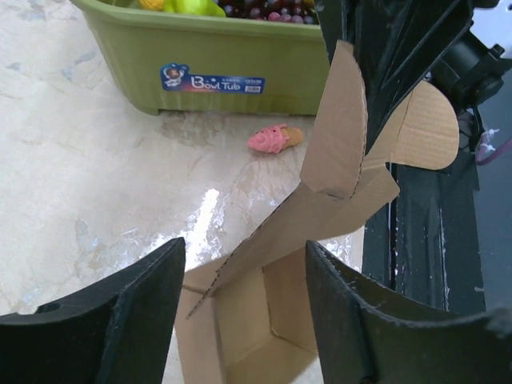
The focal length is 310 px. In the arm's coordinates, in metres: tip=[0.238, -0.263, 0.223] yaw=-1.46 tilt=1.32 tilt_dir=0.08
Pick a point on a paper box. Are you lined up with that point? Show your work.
Paper box: pixel (244, 326)
Where the gripper would land if lowered straight down: (232, 302)
Gap right in the picture ≈ 0.014 m
Gap up in the picture ≈ -0.021 m
Picture right, in the arm's axes = (cos(yaw), sin(yaw)) = (cos(-1.46), sin(-1.46)) = (0.111, -0.994)
Picture up, in the arm's axes = (-sin(yaw), cos(yaw)) = (0.994, 0.111)
Move = gap right × picture right + gap up × picture up = 0.014 × (0.111, -0.994) + (-0.021) × (0.994, 0.111) = (-0.019, -0.016) m
Goal = tip + move = (0.238, -0.263) + (-0.019, -0.016) = (0.219, -0.279) m
Distance to move = √((-0.019)² + (-0.016)²) = 0.025 m
Lined up (within 0.02 m)? 0.025 ≥ 0.02, so no
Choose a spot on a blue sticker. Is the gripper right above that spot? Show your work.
Blue sticker: pixel (177, 79)
Where the gripper would land if lowered straight down: (232, 302)
Gap right in the picture ≈ -0.073 m
Gap up in the picture ≈ 0.233 m
Picture right, in the arm's axes = (cos(yaw), sin(yaw)) = (cos(-1.46), sin(-1.46)) = (0.111, -0.994)
Picture up, in the arm's axes = (-sin(yaw), cos(yaw)) = (0.994, 0.111)
Move = gap right × picture right + gap up × picture up = -0.073 × (0.111, -0.994) + 0.233 × (0.994, 0.111) = (0.223, 0.098) m
Goal = tip + move = (0.238, -0.263) + (0.223, 0.098) = (0.461, -0.165) m
Distance to move = √(0.223² + 0.098²) = 0.244 m
Lined up (within 0.02 m)? 0.244 ≥ 0.02, so no
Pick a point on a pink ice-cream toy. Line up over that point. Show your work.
Pink ice-cream toy: pixel (274, 139)
Where the gripper would land if lowered straight down: (232, 302)
Gap right in the picture ≈ 0.047 m
Gap up in the picture ≈ 0.199 m
Picture right, in the arm's axes = (cos(yaw), sin(yaw)) = (cos(-1.46), sin(-1.46)) = (0.111, -0.994)
Picture up, in the arm's axes = (-sin(yaw), cos(yaw)) = (0.994, 0.111)
Move = gap right × picture right + gap up × picture up = 0.047 × (0.111, -0.994) + 0.199 × (0.994, 0.111) = (0.203, -0.025) m
Goal = tip + move = (0.238, -0.263) + (0.203, -0.025) = (0.441, -0.288) m
Distance to move = √(0.203² + (-0.025)²) = 0.205 m
Lined up already (within 0.02 m)? 0.205 ≥ 0.02, so no
